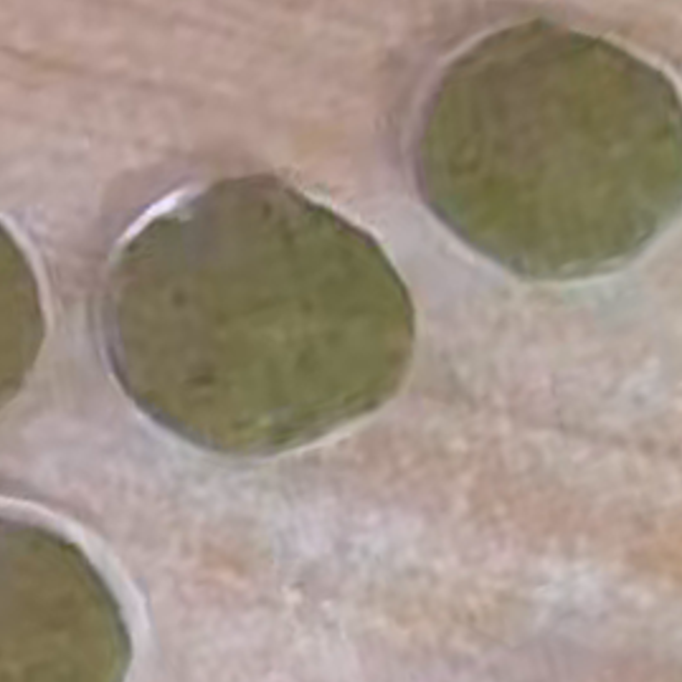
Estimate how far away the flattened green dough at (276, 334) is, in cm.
55.4
